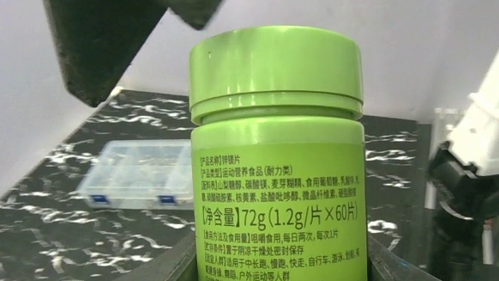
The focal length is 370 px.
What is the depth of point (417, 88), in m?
0.70
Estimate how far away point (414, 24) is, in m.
0.62
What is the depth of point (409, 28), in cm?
63.0
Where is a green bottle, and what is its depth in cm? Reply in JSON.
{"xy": [280, 228], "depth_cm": 8.7}
